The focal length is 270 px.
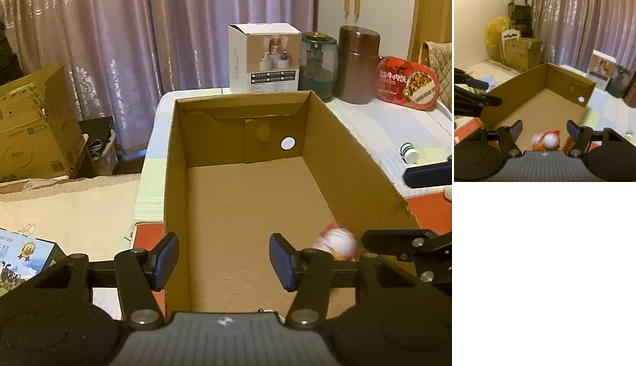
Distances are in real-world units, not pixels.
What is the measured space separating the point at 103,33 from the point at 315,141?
1.389 metres

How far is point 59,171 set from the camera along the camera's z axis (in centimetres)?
95.6

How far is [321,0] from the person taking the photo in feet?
3.761

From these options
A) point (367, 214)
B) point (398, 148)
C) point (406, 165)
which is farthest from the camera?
point (398, 148)

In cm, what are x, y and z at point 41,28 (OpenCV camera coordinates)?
(-108.0, -88.4, 112.4)

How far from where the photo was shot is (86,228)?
722 millimetres

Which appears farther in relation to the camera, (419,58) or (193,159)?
(419,58)

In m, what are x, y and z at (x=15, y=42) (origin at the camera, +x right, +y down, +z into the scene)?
(-1.321, -0.858, 1.147)

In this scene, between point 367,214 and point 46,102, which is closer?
point 367,214

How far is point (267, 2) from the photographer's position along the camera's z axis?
119.2 centimetres

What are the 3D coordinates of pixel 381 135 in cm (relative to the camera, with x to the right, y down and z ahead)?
(34.3, -10.2, 52.8)

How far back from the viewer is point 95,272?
0.088 m

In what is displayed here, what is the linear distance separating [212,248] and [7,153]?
102.2 centimetres

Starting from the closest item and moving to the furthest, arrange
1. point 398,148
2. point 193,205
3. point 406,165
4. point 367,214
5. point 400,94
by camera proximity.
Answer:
1. point 367,214
2. point 193,205
3. point 406,165
4. point 398,148
5. point 400,94

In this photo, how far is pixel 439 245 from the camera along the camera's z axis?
104 millimetres

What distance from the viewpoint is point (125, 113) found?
5.221 ft

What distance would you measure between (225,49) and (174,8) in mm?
367

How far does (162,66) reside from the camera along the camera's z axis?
4.529ft

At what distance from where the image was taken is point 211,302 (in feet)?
0.951

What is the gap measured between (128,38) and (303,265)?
1.557 m

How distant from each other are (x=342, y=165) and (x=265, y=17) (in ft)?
4.123

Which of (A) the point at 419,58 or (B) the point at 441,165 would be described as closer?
(B) the point at 441,165

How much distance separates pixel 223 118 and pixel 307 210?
0.187 m
